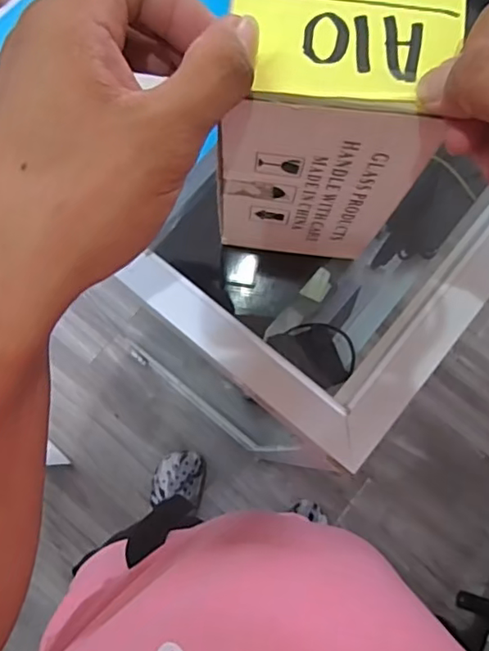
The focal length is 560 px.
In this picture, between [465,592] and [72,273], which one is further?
[465,592]

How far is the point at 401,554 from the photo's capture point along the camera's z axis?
4.428 ft

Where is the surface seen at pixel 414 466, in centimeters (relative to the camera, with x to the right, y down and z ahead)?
(41.4, 34.3, 137.8)

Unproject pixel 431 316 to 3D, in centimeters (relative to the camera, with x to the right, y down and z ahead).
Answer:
(12.5, -0.6, 37.9)

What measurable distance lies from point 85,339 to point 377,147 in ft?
4.24

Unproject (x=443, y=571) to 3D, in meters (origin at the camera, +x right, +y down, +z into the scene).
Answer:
(0.470, 0.582, 1.343)

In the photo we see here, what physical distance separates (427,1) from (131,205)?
14.9 centimetres

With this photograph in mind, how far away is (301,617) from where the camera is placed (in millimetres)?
281

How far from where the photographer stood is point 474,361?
1474 millimetres

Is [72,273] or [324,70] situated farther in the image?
[324,70]

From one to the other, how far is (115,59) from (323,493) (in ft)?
4.33

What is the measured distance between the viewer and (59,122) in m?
0.17

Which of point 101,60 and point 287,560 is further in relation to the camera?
point 287,560

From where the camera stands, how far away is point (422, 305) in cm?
38.3

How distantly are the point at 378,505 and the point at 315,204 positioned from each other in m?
1.21

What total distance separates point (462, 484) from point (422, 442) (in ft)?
0.45

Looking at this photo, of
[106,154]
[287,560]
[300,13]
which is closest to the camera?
[106,154]

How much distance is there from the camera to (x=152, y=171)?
178mm

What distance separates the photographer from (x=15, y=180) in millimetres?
172

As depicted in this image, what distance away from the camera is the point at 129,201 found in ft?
0.58

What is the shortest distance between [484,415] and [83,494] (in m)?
1.04

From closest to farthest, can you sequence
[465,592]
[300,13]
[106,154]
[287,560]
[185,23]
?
[106,154]
[185,23]
[300,13]
[287,560]
[465,592]

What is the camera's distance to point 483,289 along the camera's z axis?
38.1 centimetres
